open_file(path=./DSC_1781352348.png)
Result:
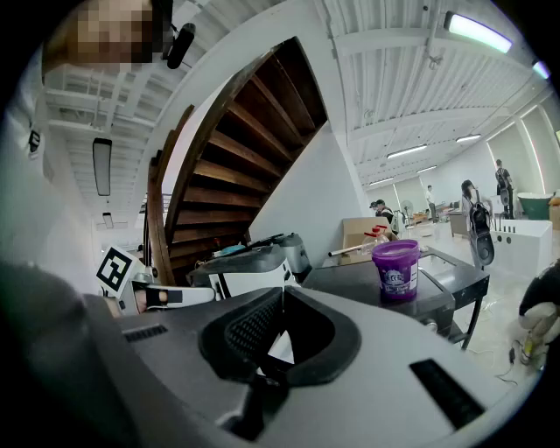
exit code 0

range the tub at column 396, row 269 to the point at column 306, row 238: 61 inches
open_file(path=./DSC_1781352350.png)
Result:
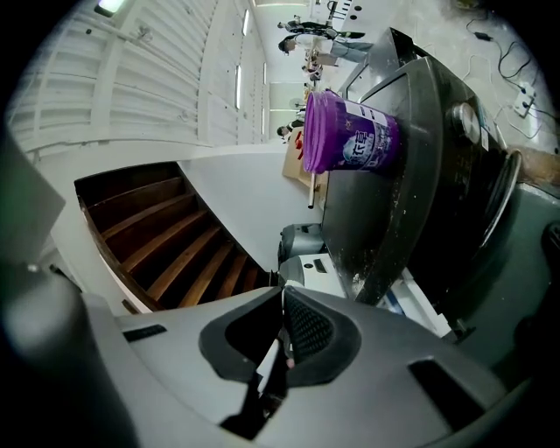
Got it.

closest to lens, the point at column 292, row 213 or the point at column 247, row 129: the point at column 292, row 213
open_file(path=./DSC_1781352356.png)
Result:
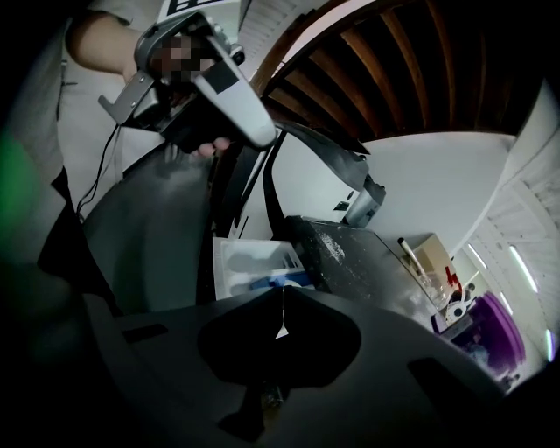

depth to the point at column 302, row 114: 48 inches
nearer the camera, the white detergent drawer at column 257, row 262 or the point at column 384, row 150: the white detergent drawer at column 257, row 262
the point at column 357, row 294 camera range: 7 inches
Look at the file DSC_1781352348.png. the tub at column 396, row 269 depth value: 12 inches
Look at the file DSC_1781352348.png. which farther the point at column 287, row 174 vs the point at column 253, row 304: the point at column 287, row 174
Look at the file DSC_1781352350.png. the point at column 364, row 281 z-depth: 11 inches
